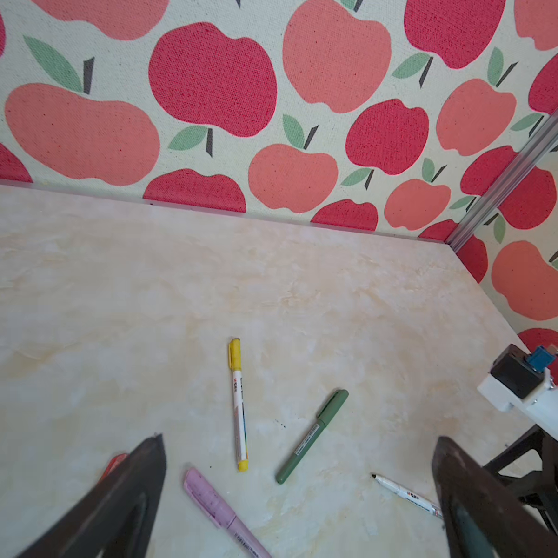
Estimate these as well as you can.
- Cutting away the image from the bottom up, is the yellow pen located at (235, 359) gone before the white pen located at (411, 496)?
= no
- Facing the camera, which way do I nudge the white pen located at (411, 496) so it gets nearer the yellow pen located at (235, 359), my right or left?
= right
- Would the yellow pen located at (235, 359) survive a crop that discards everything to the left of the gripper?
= no
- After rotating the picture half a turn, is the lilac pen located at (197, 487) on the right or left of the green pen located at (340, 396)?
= right
